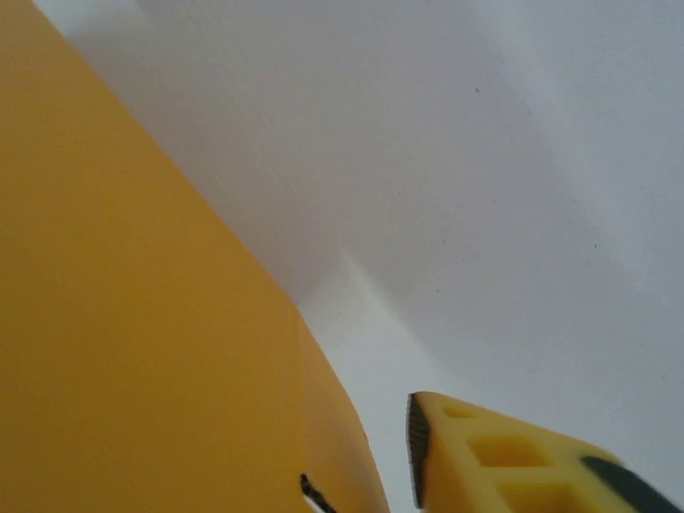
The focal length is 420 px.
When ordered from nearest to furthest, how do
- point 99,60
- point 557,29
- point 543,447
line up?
point 543,447 < point 99,60 < point 557,29

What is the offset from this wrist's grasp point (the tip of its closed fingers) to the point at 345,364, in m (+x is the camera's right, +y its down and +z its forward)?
(0.000, 0.015, 0.099)

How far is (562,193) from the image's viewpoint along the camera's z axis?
0.20 meters

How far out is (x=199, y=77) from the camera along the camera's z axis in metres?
0.17

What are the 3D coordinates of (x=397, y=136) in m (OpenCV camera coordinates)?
(0.024, -0.054, 0.188)

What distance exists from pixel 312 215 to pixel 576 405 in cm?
16.2

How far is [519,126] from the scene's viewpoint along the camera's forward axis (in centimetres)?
19.5

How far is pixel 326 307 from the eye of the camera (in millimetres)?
189

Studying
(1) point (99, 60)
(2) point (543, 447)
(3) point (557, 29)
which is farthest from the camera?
(3) point (557, 29)

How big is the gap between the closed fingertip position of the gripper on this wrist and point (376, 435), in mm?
115

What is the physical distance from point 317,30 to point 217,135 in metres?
0.06

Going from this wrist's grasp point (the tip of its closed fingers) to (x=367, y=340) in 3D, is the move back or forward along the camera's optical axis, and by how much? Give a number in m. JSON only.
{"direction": "forward", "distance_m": 0.099}

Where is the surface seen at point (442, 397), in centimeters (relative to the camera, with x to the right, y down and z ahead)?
(2.1, 3.0, 8.8)

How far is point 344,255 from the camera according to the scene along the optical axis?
189 mm

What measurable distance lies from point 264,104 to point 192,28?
4.2 centimetres

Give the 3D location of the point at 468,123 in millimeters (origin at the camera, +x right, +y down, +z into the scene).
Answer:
(57, -61, 192)

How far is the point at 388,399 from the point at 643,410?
13.5 cm

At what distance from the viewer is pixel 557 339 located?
0.20 meters

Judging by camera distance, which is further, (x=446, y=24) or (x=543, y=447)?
(x=446, y=24)

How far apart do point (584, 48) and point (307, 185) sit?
14.7 centimetres

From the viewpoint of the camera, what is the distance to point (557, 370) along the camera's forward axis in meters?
0.21

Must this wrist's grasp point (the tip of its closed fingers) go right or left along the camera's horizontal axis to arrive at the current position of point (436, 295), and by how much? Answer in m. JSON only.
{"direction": "right", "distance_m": 0.042}

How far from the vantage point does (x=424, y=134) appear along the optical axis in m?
0.19

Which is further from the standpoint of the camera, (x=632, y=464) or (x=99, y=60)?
(x=632, y=464)

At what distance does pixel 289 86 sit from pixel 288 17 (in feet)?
0.10

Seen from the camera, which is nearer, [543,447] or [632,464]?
[543,447]

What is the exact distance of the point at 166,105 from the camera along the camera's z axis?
17.5 cm
